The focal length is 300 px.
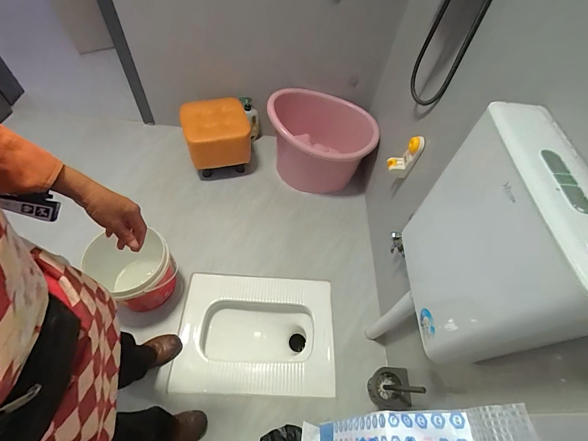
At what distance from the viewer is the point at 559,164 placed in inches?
18.86

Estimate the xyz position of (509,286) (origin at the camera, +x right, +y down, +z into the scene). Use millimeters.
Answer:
(675, 209, 953)

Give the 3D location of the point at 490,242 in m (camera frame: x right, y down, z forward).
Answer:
(0.598, 0.066, 0.925)

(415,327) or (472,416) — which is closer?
(472,416)

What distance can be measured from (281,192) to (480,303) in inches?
40.77

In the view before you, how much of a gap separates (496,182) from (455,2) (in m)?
0.487

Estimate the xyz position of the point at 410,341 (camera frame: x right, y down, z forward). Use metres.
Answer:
(0.471, 0.492, 1.229)

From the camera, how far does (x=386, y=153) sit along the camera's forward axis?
4.612ft

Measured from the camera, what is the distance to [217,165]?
1.582m

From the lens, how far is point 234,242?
149.6cm

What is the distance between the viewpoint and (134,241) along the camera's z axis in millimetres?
501

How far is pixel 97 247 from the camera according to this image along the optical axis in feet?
4.144

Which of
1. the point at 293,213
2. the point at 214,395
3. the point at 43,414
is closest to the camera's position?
the point at 43,414

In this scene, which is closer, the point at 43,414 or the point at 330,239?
the point at 43,414

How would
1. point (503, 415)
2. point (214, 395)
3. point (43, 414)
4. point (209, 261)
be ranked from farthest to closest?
point (209, 261), point (214, 395), point (43, 414), point (503, 415)

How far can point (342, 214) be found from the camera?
5.358 feet

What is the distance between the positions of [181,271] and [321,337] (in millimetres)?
678

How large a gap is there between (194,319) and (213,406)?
33.3 centimetres

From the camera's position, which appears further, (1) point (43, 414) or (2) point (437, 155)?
(2) point (437, 155)

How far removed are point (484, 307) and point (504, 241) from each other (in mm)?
268

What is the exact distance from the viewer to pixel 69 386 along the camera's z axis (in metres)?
0.409

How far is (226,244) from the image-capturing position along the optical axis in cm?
149.1

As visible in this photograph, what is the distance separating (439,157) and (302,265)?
748 mm
